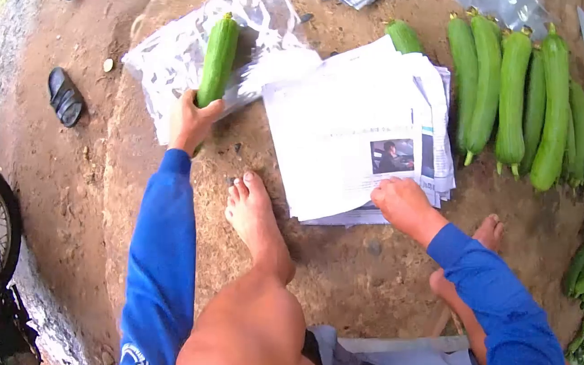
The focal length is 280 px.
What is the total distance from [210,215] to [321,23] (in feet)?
1.58

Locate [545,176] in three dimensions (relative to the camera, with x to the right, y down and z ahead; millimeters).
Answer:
(495, -31, 376)

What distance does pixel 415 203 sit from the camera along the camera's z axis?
1.381 ft

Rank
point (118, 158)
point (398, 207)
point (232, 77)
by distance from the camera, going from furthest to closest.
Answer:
1. point (118, 158)
2. point (232, 77)
3. point (398, 207)

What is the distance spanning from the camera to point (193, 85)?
0.55m

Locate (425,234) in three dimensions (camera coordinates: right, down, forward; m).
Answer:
(0.210, 0.078, 0.397)

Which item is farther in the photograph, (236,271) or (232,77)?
(236,271)

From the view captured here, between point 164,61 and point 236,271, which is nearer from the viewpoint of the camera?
point 164,61

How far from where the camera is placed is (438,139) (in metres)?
0.46

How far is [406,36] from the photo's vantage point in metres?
0.43

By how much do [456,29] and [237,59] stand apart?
459 millimetres

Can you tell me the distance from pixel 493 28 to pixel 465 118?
0.701ft

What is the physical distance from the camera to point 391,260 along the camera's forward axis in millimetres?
604

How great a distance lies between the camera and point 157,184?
1.248 ft

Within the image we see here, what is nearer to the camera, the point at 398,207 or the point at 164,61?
the point at 398,207

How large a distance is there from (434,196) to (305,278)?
353mm

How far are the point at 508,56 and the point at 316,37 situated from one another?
37.8 centimetres

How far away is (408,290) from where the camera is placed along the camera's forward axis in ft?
2.04

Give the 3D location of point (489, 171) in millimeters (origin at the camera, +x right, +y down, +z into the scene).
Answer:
(468, -40, 543)

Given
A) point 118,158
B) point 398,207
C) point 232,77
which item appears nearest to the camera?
point 398,207

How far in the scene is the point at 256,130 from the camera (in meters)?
0.56

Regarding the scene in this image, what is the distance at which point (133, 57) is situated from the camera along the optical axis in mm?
544

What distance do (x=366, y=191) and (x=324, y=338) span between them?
0.32m
